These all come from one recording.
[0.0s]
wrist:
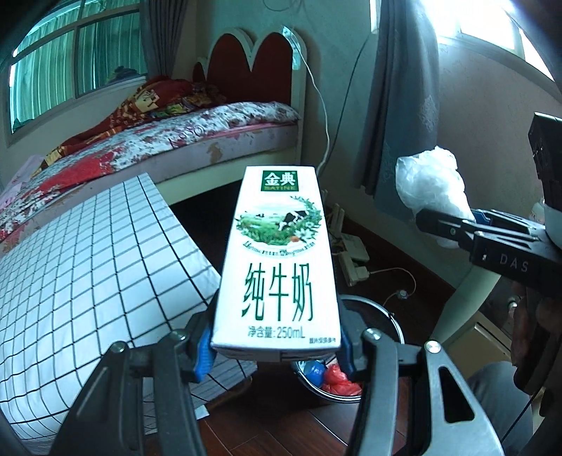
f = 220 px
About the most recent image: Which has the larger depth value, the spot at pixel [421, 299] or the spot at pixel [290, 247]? spot at pixel [421, 299]
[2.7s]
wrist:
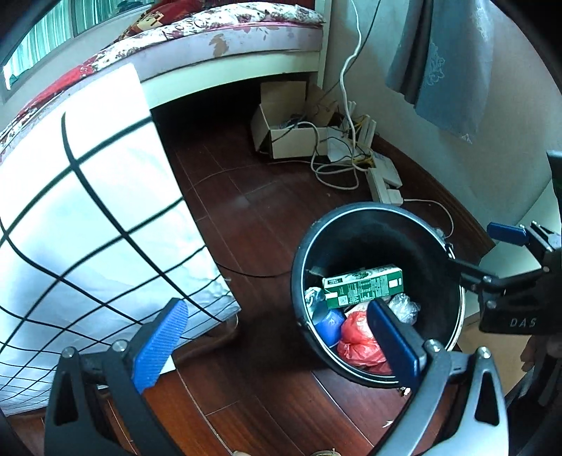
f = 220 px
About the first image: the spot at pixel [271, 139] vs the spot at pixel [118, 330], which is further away spot at pixel [271, 139]
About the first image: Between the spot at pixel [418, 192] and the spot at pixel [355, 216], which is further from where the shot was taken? spot at pixel [355, 216]
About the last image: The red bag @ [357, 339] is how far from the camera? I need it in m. 0.285
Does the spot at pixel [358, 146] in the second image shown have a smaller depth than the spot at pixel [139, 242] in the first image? no
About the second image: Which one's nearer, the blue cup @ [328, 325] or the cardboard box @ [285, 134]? blue cup
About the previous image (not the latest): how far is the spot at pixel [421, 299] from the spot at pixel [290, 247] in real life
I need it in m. 0.847
